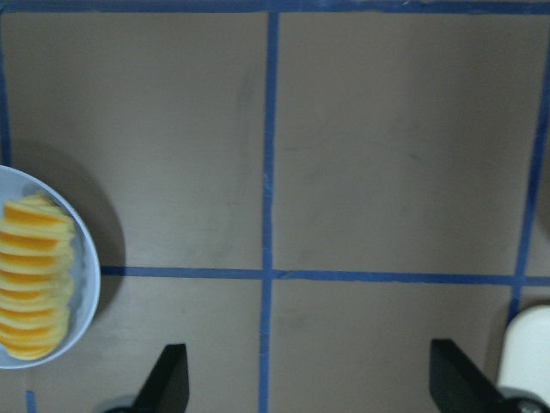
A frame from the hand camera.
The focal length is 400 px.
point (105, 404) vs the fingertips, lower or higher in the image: lower
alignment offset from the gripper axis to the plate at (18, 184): left 0.255 meters, then up 0.059 meters
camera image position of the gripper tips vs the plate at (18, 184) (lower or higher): lower
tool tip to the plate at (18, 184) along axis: 0.219 meters
